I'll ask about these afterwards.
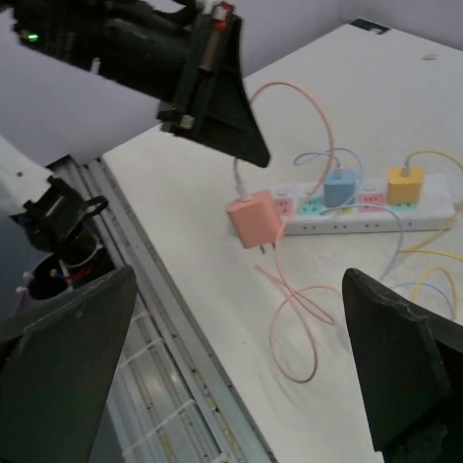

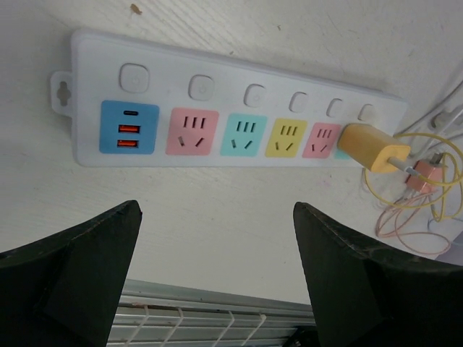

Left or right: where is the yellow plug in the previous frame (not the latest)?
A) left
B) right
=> B) right
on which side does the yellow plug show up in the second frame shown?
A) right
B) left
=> A) right
